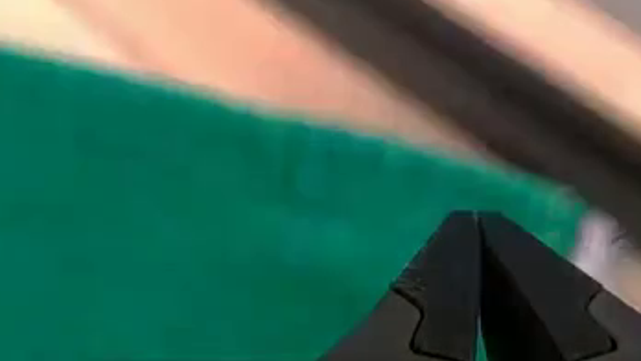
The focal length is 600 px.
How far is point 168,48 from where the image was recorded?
0.17m

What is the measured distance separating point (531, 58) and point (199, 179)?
0.09 m

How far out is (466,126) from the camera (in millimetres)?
148

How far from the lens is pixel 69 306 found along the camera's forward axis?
0.17m

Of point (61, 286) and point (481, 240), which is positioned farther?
point (61, 286)

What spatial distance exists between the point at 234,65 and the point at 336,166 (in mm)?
40

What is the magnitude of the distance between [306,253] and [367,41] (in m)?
0.06

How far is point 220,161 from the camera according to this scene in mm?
166

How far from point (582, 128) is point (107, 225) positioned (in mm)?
126

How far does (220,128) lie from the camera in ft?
0.55

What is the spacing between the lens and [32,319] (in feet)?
0.57

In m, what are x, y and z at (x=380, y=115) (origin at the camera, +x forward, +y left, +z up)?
(0.156, -0.016, 0.017)

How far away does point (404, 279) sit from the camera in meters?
0.08

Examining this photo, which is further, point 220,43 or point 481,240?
point 220,43

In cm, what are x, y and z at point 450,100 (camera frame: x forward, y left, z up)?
(14.9, -3.3, 2.1)

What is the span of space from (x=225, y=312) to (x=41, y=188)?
6.2cm

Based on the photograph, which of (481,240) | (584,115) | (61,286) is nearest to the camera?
(481,240)

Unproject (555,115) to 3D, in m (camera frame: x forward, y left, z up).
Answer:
(0.130, -0.054, 0.015)

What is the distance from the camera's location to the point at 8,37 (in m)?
0.18

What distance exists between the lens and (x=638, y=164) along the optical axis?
0.399 ft

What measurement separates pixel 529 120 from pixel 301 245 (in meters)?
0.07

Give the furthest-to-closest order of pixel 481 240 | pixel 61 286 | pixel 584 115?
pixel 61 286
pixel 584 115
pixel 481 240
